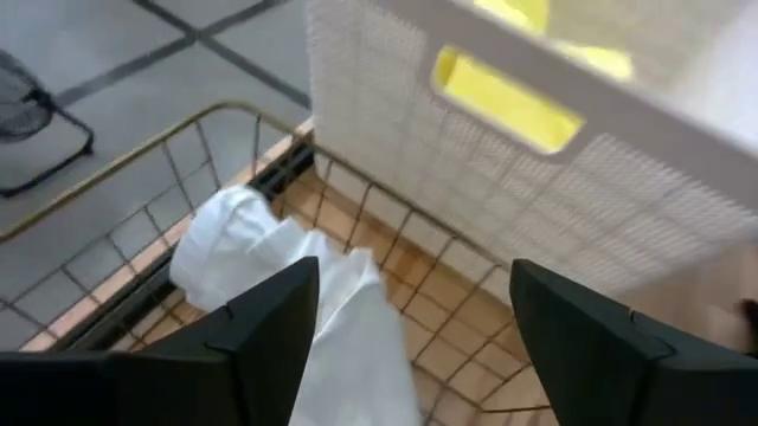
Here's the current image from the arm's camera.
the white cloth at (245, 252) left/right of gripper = left
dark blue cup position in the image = not visible
